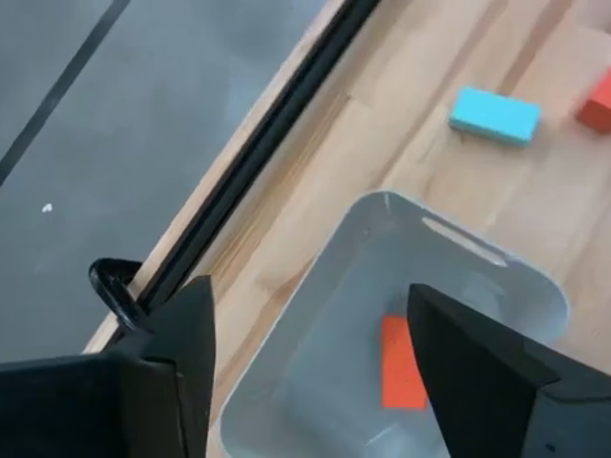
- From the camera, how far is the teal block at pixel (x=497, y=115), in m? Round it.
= 0.31
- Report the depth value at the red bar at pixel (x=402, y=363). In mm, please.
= 282
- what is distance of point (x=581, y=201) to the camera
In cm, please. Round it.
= 30
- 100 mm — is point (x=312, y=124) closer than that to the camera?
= No
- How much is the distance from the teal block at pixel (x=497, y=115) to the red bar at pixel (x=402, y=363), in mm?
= 198
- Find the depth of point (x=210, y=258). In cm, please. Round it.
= 36
